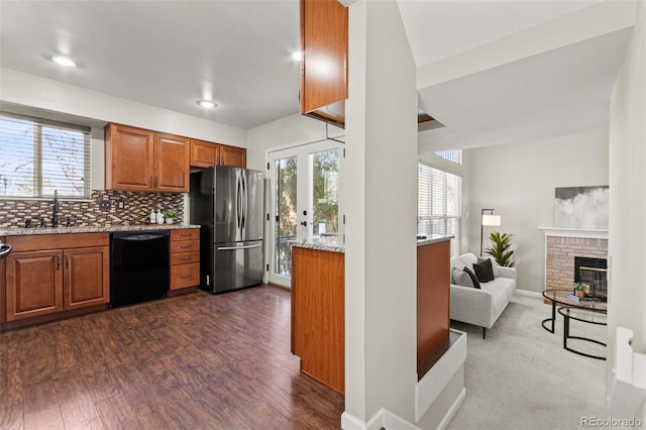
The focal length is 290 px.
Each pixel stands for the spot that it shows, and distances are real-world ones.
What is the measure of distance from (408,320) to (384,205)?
745 millimetres

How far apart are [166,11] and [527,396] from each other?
398cm

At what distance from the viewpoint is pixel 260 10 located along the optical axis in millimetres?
2010

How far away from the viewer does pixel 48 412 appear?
1.57 metres

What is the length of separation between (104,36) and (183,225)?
7.60 ft

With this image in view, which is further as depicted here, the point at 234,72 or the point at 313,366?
the point at 234,72

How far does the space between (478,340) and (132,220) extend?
183 inches

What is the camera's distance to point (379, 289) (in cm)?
145

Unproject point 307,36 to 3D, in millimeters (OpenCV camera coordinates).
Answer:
(-92, -1045, 1699)

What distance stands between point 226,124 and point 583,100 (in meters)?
4.27

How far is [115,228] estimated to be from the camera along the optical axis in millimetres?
3316

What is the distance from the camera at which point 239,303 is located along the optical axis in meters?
3.55

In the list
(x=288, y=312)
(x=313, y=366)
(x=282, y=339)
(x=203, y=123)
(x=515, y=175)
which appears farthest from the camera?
(x=515, y=175)

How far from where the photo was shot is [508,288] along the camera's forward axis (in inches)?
165

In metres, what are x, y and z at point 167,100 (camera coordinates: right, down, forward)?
(-1.94, -1.43, 3.61)

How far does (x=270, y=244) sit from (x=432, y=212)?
2688 millimetres

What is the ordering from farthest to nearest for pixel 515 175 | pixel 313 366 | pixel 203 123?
1. pixel 515 175
2. pixel 203 123
3. pixel 313 366

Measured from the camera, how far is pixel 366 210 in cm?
135

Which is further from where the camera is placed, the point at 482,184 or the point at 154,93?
the point at 482,184

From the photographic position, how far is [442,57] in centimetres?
167

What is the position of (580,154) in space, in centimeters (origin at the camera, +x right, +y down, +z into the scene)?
(430, -100, 483)

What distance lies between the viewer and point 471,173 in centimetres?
608
